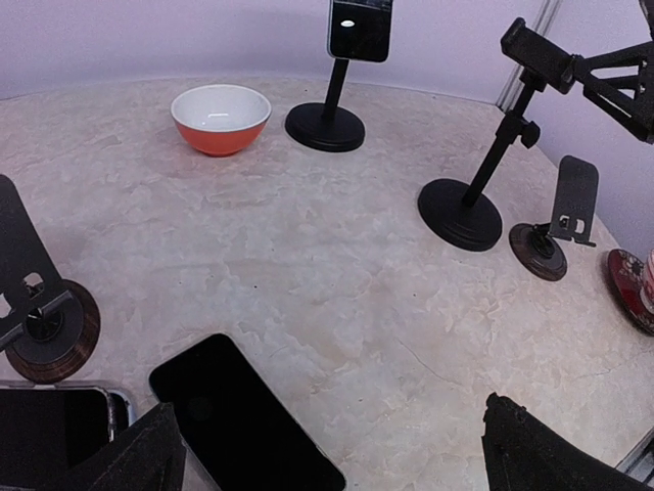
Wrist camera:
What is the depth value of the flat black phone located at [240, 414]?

It's roughly 22.1 cm from the lens.

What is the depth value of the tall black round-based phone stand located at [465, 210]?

It's roughly 41.1 cm from the lens.

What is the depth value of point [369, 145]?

It's roughly 49.0 cm from the lens.

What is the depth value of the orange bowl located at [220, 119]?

It's roughly 42.2 cm from the lens.

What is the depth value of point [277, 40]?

It's roughly 56.0 cm from the lens.

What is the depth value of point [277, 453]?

It's roughly 20.8 cm from the lens.

